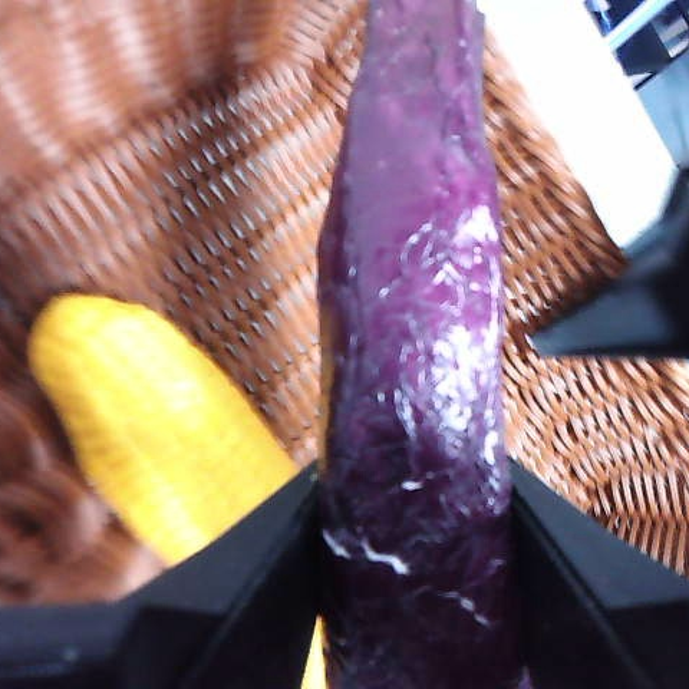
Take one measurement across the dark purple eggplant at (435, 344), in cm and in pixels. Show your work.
True size ≈ 2.5 cm
Edge pixels: (323, 351), (501, 341)
Size in the image = √((501 − 323)² + (351 − 341)²) = 178 px
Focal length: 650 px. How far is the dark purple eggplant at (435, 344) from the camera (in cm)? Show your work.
Distance = focal length × true size / size in the image = 650 × 2.5 / 178 = 9.1 cm
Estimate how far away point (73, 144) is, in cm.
22.0
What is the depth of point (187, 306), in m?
0.22
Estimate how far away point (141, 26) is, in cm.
21.1
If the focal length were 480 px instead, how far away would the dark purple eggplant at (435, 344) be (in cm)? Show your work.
Distance = focal length × true size / size in the image = 480 × 2.5 / 178 = 6.7 cm
